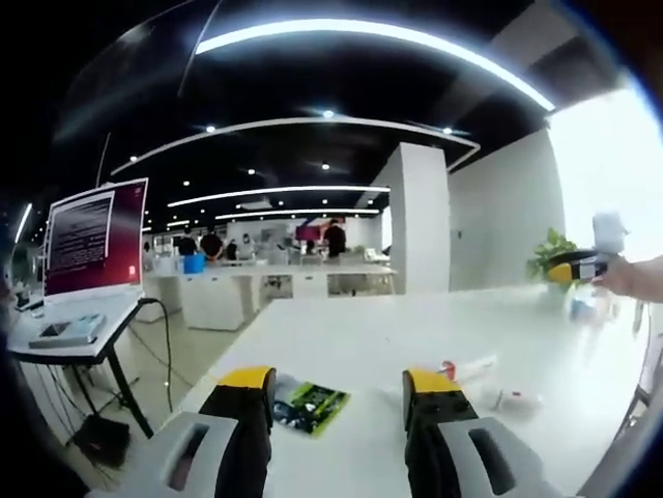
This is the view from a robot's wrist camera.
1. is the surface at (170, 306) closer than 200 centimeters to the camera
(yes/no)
no
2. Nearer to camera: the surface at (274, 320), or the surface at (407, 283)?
the surface at (274, 320)
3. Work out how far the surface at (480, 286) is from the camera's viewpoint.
277 centimeters
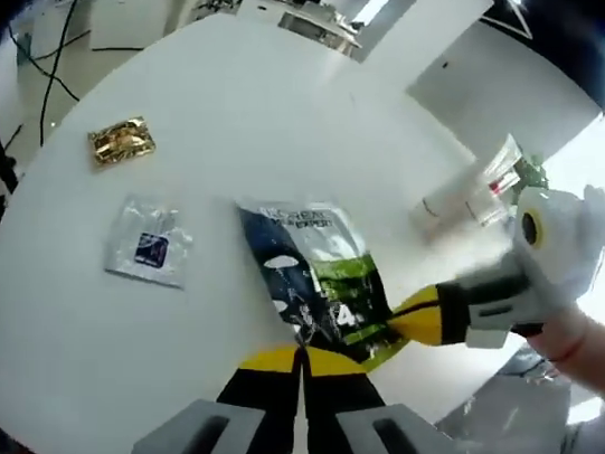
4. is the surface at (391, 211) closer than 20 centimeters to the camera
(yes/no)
no
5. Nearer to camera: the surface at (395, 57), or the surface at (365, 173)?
the surface at (365, 173)
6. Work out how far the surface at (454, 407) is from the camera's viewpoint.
18 centimeters
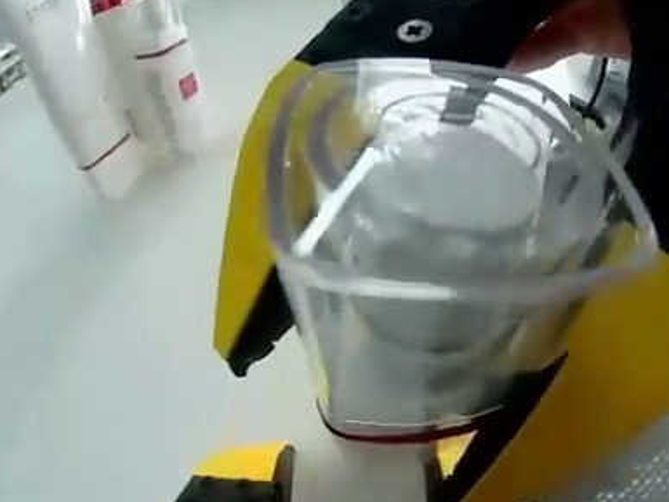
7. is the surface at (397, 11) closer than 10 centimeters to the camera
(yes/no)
yes
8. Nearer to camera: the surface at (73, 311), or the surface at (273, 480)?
the surface at (273, 480)
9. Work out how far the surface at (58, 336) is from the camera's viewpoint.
15 centimeters
